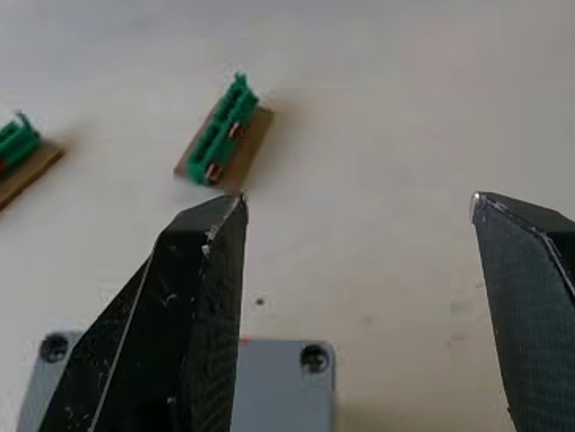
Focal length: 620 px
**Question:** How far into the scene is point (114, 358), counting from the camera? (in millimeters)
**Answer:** Approx. 64 millimeters.

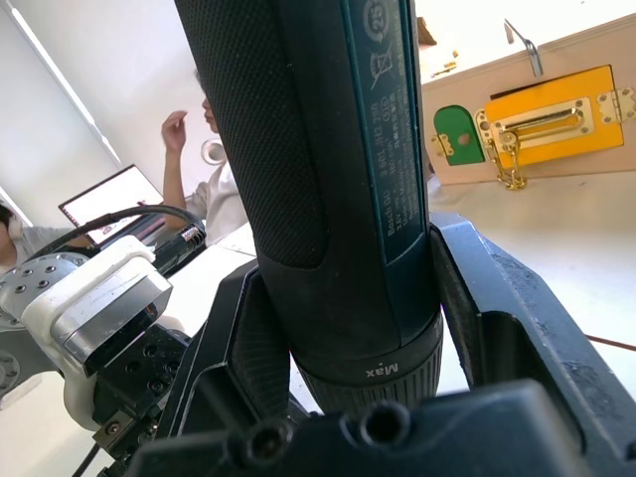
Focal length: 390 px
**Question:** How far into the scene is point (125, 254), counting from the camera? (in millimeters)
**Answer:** Approx. 148 millimeters.

